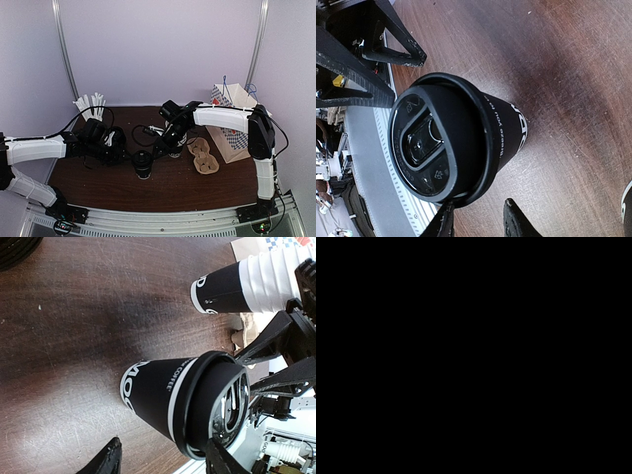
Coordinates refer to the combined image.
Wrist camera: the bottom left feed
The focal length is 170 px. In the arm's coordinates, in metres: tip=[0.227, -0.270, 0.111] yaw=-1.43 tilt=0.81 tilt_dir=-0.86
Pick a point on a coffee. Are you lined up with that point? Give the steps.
Coffee: at (173, 395)
Going straight down, the gripper lands at: (101, 406)
Offset right in the picture ~ 0.015 m
Offset up in the picture ~ 0.029 m
Picture right, in the arm's axes = (cos(yaw), sin(yaw)) = (cos(-1.43), sin(-1.43)) = (0.140, -0.990)
Picture up, in the arm's axes = (-sin(yaw), cos(yaw)) = (0.990, 0.140)
Move = offset right * picture right + offset up * picture up = 0.015 * (0.140, -0.990) + 0.029 * (0.990, 0.140) = (0.031, -0.011) m
Target = tip + move = (0.227, -0.270) + (0.031, -0.011) = (0.258, -0.281) m
Distance to move = sqrt(0.031**2 + (-0.011)**2) = 0.033 m
Lined up (within 0.02 m)? 0.033 >= 0.02, so no
